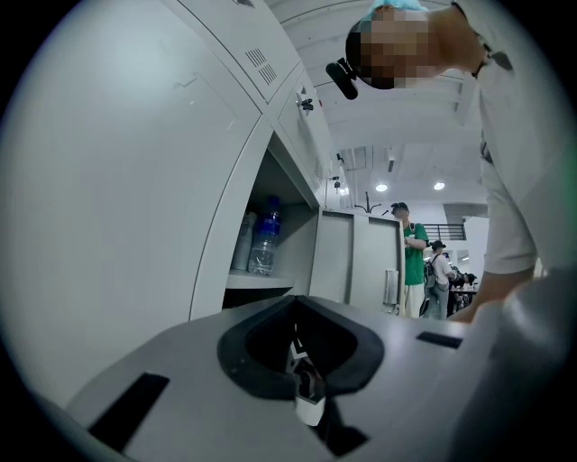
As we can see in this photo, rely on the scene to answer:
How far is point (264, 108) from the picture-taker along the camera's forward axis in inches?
5.95

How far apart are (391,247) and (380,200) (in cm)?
680.6

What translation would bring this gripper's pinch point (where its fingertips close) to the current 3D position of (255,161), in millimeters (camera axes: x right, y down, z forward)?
(-47, -134, 35)

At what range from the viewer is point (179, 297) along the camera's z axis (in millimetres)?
75

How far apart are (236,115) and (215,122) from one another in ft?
0.110

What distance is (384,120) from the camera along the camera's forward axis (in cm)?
108.0

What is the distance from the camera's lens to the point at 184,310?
0.076 m

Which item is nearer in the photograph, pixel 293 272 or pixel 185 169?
pixel 185 169

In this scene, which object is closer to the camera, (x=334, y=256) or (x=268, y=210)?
(x=334, y=256)

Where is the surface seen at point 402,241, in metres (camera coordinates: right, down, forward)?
(0.320, 0.030, 0.321)

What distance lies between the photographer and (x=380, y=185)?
16.242ft

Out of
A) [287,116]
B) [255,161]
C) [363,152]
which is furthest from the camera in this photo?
[363,152]

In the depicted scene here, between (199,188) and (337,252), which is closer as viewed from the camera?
(199,188)

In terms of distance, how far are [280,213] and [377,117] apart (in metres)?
1.724

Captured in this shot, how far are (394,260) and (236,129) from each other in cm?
44.4

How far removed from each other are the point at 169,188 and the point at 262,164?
0.704 ft

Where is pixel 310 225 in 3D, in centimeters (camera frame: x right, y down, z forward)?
(6.1, -1.6, 39.3)

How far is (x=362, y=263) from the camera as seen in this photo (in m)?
0.319

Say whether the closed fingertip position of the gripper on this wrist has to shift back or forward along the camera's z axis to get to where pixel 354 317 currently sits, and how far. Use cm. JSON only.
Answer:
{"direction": "back", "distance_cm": 4.6}

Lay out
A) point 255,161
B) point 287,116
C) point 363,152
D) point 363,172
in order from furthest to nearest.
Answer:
point 363,172
point 363,152
point 287,116
point 255,161

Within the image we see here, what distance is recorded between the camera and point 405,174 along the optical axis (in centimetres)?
403.7

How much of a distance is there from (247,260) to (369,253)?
1.137 feet

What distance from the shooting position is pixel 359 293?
0.300 metres

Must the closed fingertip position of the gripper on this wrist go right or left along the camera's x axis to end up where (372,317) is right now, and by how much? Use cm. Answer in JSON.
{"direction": "right", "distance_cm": 3.6}

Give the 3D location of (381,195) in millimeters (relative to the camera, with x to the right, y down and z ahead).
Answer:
(4188, -1608, 5409)

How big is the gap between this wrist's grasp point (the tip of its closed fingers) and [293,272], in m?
0.266

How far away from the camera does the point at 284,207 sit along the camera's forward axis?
43.8cm
